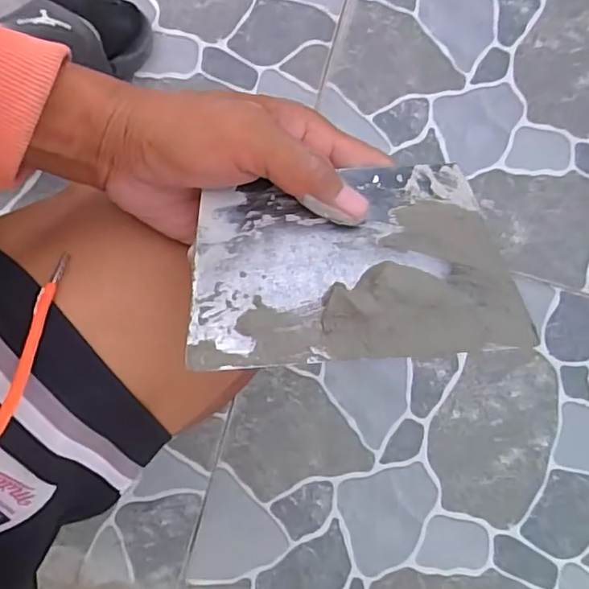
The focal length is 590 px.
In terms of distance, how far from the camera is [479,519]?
1.790ft

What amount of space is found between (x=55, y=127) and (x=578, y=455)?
53.0 cm

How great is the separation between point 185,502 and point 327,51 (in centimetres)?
47.8

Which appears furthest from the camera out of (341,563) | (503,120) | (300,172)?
(503,120)

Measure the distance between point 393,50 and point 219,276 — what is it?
0.475 m

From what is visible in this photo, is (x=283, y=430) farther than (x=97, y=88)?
Yes

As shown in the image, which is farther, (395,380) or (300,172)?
(395,380)

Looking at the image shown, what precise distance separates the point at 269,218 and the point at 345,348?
0.219ft

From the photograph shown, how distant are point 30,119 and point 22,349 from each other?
0.346ft

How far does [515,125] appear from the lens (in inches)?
23.88

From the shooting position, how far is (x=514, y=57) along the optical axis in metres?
0.622

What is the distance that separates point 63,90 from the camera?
9.66 inches

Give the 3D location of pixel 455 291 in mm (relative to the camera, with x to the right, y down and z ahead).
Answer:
(69, -1, 250)

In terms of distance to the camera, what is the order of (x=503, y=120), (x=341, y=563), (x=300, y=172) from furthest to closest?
(x=503, y=120) → (x=341, y=563) → (x=300, y=172)

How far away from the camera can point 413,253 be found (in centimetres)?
25.6

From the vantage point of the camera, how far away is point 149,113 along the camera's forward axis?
24.4cm

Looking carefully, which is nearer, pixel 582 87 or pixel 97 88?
pixel 97 88

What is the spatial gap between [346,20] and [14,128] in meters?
0.480

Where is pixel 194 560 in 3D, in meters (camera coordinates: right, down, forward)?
(-0.092, 0.245, 0.540)

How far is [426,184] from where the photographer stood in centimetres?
27.3

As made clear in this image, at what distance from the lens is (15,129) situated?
0.772 ft

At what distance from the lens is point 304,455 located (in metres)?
0.555

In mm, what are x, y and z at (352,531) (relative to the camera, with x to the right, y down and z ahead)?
(54, 220, 544)
